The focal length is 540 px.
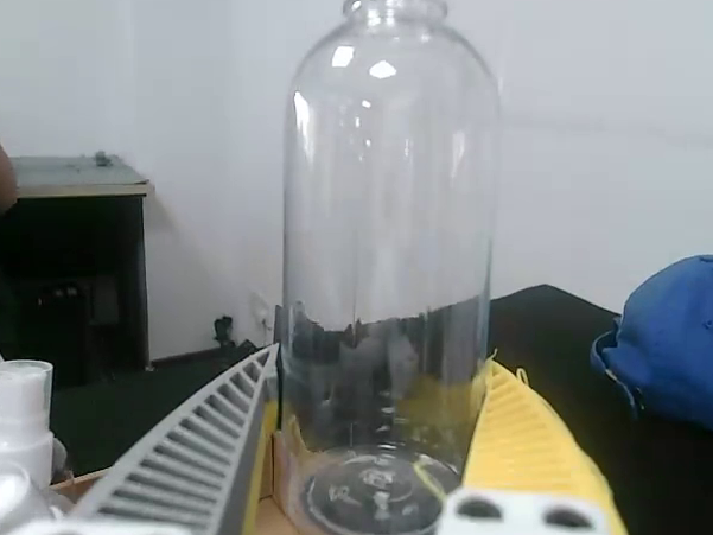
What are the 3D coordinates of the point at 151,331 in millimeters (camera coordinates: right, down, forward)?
(-752, 235, 1974)

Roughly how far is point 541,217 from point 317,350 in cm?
98.0

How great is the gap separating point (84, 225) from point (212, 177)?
45.7 centimetres

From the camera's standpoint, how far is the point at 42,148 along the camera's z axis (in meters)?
1.750

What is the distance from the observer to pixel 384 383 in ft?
0.339

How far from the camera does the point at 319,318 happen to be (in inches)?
4.14

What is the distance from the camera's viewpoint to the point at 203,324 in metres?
2.060

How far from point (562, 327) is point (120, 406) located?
55.3cm

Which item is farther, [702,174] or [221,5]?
[221,5]

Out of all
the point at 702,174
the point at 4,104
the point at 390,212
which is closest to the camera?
the point at 390,212

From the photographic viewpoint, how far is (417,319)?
102mm

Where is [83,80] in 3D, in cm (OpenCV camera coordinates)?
(-89.4, -61.4, 175.5)

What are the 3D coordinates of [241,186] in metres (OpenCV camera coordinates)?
(-0.415, -0.291, 1.938)

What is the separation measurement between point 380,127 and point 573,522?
68mm

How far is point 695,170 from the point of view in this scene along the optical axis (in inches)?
32.31

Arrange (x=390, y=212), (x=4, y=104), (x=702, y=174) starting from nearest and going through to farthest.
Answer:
(x=390, y=212) → (x=702, y=174) → (x=4, y=104)

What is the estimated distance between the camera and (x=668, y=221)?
0.853 meters

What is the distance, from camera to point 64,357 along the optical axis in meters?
1.759

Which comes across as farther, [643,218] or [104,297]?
[104,297]

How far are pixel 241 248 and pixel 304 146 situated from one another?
6.352 feet

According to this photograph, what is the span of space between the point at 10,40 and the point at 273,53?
81.1cm

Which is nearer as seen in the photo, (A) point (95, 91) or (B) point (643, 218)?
(B) point (643, 218)

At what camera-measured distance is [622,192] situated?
90.1 cm
